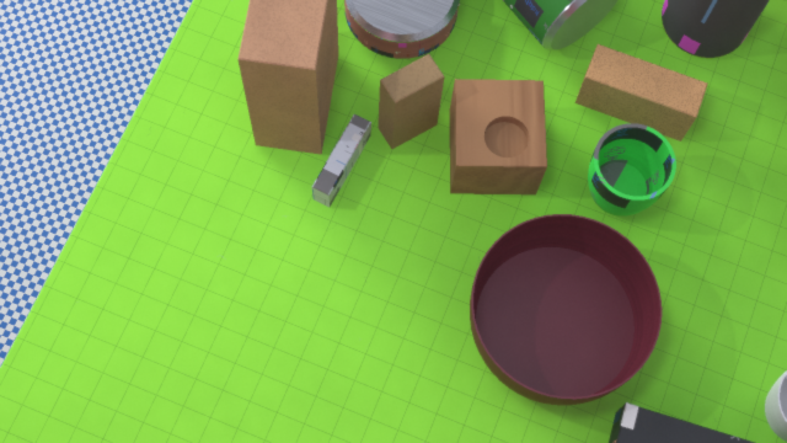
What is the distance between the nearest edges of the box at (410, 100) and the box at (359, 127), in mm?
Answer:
7 millimeters
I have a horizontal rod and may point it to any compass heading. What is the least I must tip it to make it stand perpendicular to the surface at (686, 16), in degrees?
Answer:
0°
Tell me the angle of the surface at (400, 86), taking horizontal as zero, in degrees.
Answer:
0°
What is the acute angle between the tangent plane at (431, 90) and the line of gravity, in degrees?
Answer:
1°
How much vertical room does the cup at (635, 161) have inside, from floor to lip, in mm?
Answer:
49 millimeters
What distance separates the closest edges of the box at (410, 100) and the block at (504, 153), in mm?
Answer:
9 millimeters
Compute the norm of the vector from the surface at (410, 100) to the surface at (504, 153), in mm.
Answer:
76 millimeters
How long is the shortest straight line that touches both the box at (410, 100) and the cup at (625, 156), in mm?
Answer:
111 millimeters
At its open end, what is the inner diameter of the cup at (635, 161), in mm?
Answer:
50 millimeters
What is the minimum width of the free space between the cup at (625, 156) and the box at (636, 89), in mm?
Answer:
27 millimeters
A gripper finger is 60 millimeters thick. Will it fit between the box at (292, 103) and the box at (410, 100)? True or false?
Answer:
false
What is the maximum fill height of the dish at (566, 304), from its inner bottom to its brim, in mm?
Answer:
48 millimeters
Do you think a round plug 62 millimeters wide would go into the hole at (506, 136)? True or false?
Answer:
false
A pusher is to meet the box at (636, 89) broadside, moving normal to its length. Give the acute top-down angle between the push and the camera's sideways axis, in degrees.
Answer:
73°
